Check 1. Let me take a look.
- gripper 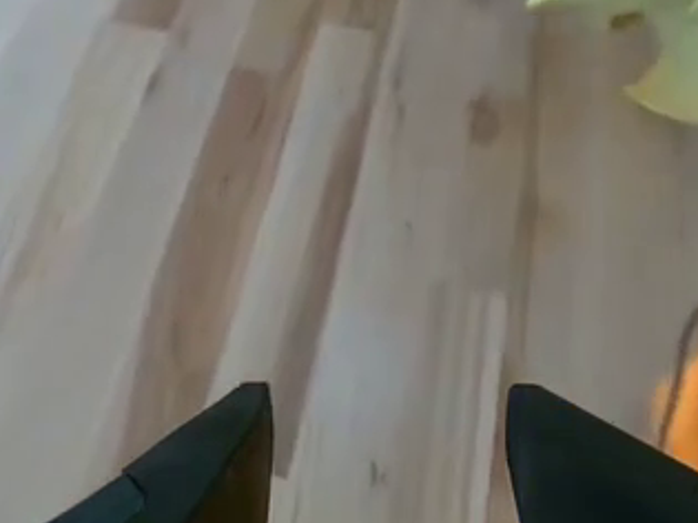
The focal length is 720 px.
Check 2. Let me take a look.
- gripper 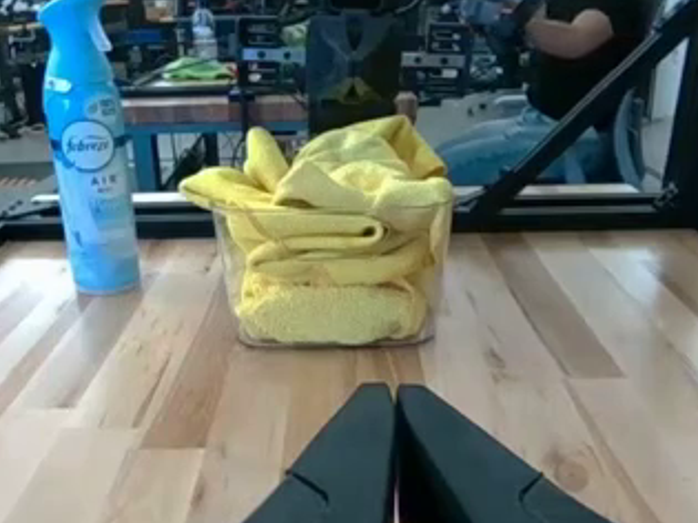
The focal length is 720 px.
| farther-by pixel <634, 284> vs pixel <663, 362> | 5.1 in. |
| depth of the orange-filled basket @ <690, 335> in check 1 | 14.4 in. |
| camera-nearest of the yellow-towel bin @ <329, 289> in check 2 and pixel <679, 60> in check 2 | The yellow-towel bin @ <329, 289> in check 2. |
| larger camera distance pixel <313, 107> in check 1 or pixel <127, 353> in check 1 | Pixel <313, 107> in check 1. |
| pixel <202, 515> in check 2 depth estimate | 13.8 in. |
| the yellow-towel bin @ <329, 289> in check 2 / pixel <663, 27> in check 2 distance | 17.9 in. |
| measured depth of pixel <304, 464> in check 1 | 12.6 in. |
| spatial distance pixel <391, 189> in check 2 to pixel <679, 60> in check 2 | 17.6 in. |
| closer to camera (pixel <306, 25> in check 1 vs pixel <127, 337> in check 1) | Pixel <127, 337> in check 1. |
